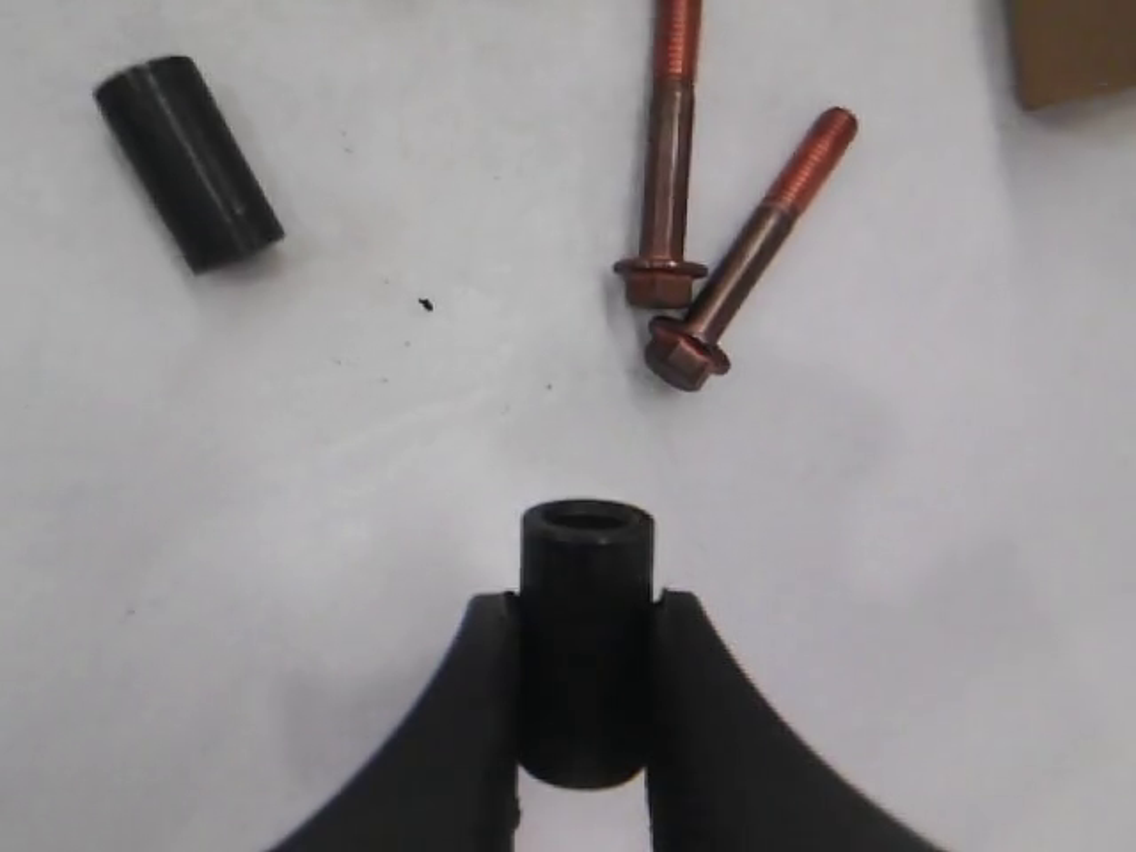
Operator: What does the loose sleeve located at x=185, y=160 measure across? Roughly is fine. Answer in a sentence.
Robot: Measured across, the loose sleeve located at x=185, y=160 comes to 2 centimeters.
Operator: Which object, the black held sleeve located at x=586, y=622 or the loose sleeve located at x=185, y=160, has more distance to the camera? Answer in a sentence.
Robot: Of the black held sleeve located at x=586, y=622 and the loose sleeve located at x=185, y=160, the one with the larger depth is the loose sleeve.
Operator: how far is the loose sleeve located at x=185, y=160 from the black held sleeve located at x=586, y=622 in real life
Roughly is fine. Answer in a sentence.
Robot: The Euclidean distance from the black held sleeve located at x=586, y=622 to the loose sleeve located at x=185, y=160 measures 10 centimeters.
